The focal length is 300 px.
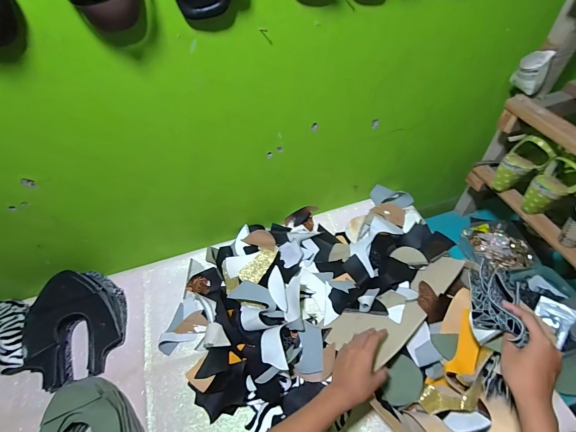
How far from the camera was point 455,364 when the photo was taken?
0.53m

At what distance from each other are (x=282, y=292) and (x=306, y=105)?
419 millimetres

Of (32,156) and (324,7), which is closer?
(324,7)

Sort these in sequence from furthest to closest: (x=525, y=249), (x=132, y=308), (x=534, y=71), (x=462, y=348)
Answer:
(x=525, y=249) → (x=132, y=308) → (x=534, y=71) → (x=462, y=348)

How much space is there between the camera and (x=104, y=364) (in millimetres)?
676

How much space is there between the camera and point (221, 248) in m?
0.82

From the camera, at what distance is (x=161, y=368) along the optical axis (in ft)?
2.19

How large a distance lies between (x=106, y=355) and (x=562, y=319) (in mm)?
1047

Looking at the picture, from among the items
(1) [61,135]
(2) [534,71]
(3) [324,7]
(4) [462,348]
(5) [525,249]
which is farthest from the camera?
(1) [61,135]

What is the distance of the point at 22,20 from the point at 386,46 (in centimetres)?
56.7

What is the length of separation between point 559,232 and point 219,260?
785mm

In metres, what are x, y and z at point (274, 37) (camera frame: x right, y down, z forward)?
(-0.022, -0.295, 0.499)

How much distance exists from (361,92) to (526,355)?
0.53m

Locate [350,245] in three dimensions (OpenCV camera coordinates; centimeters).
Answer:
(16.4, 7.9, 79.8)

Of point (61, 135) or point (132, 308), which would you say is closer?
point (132, 308)

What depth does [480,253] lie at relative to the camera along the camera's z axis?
86.2 cm

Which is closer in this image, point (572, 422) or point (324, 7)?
point (324, 7)

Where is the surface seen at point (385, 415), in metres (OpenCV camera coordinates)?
(0.163, 0.336, 0.507)

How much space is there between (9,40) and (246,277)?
0.58 metres

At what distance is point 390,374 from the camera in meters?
0.60

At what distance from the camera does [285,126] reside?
0.68 metres

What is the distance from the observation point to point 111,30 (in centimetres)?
43.4

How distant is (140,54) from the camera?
0.47 m
